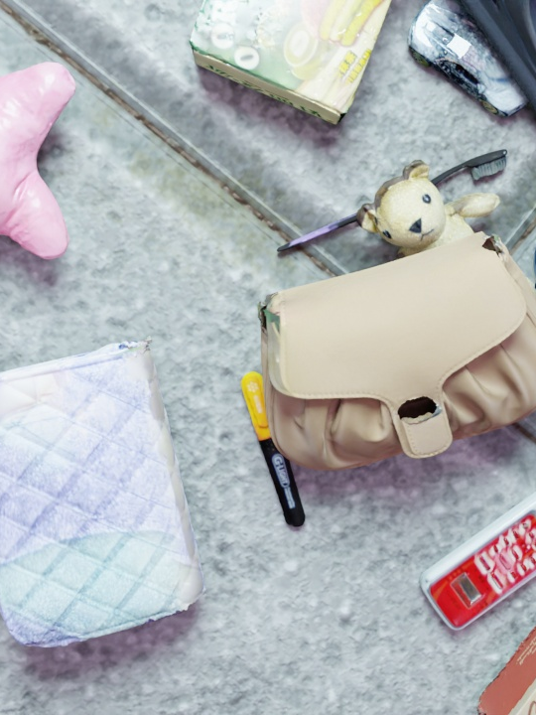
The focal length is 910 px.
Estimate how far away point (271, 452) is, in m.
0.68
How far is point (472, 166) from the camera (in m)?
0.67
